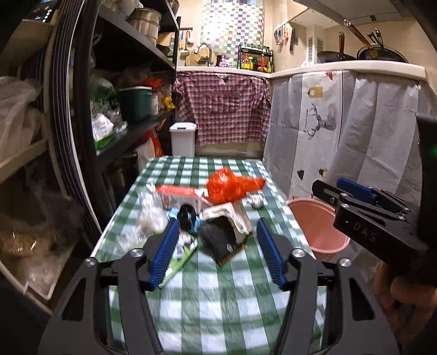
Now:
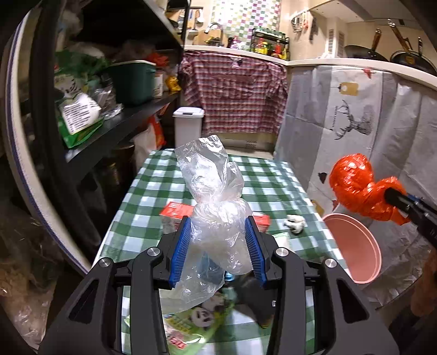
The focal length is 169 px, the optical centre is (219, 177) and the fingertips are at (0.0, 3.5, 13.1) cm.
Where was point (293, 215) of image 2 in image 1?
[254, 195]
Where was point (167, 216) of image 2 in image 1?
[159, 192]
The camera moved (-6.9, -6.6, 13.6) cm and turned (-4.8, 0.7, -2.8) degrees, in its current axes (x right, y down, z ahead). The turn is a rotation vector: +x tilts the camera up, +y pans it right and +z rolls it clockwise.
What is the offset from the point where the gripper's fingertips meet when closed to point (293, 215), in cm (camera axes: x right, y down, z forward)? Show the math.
Match in image 1: (254, 195)
Lens distortion: too large to triangulate
Estimated depth ≈ 33.2 cm
Right of the camera ≈ 16.0 cm
Down from the camera ≈ 8.1 cm
From the fingertips = (right, down, depth) - fingertips = (16.0, 8.1, 33.2) - (0.0, 3.5, 13.1) = (16.0, 4.6, 20.1) cm
If I closed now, would that point be between the fingertips? no
